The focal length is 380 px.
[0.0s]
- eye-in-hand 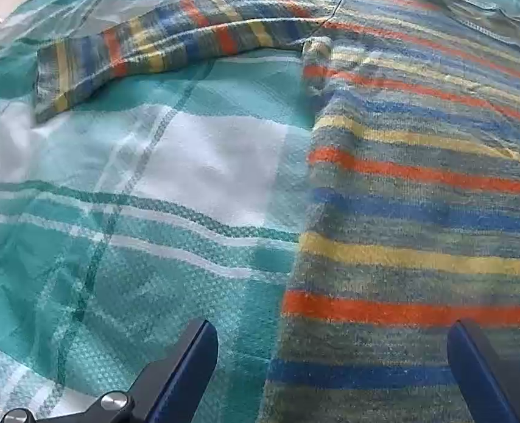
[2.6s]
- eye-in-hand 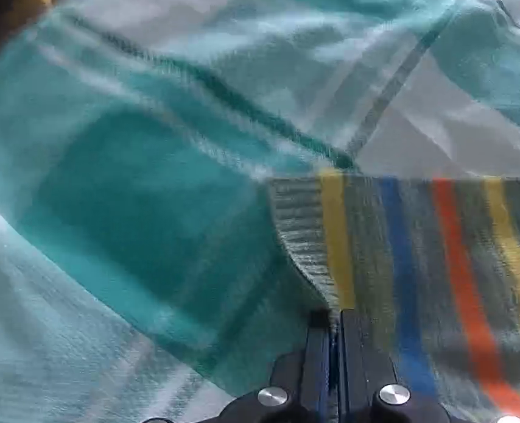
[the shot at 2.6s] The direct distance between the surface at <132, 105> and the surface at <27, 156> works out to 2 inches.
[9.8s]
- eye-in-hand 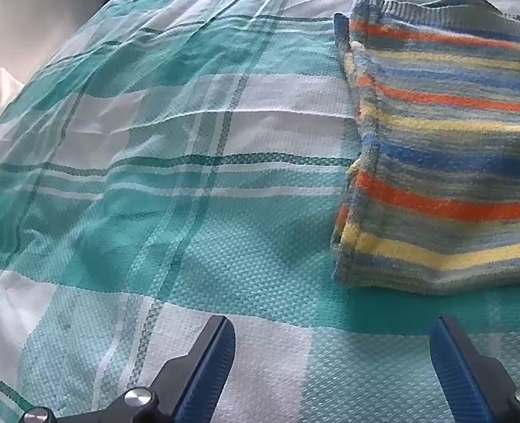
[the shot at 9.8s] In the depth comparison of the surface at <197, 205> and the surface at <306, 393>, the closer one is the surface at <306, 393>.
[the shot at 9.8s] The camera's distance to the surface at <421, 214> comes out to 6 inches.
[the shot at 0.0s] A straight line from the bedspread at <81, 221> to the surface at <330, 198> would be 5 inches long.
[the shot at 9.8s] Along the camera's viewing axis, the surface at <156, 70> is 12 inches out.
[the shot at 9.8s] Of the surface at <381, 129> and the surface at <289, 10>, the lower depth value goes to the surface at <381, 129>.
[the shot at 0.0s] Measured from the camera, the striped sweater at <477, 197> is 7 inches away.
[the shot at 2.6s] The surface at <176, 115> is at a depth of 5 inches.
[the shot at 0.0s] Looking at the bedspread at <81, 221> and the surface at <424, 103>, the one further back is the surface at <424, 103>.
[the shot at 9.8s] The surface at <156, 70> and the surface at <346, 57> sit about 6 inches from each other.
